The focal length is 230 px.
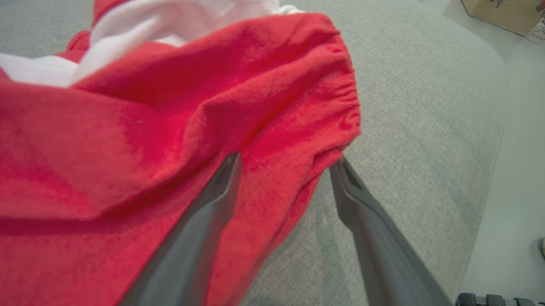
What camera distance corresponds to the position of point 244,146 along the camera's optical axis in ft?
0.35

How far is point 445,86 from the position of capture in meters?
0.23

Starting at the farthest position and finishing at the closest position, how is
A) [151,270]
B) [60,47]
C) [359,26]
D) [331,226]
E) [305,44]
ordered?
[359,26] > [60,47] > [331,226] > [305,44] > [151,270]

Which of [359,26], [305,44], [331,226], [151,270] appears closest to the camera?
[151,270]

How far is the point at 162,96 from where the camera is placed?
0.284 feet

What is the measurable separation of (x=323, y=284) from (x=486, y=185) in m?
0.17

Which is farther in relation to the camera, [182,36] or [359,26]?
[359,26]

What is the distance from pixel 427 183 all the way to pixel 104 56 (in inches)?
7.85

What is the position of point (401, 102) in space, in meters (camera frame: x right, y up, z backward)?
(0.114, 0.045, -0.195)

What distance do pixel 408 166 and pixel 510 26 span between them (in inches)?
46.88

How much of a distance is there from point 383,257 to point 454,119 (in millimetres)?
207

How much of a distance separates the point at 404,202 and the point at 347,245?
2.15 inches

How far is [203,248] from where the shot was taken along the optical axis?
6.7cm

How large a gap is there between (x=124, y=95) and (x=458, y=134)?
24.7 centimetres

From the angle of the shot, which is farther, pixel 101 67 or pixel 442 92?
pixel 442 92

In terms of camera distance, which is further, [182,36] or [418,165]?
[418,165]

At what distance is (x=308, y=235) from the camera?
0.397 feet

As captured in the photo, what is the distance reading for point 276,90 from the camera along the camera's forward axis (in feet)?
0.31

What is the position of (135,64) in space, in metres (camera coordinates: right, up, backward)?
(-0.047, 0.031, -0.077)

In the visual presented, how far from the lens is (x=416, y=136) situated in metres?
0.18

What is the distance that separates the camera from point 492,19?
2.674 ft

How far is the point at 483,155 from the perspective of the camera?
190mm

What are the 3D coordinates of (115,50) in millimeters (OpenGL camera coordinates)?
(-57, 38, -81)
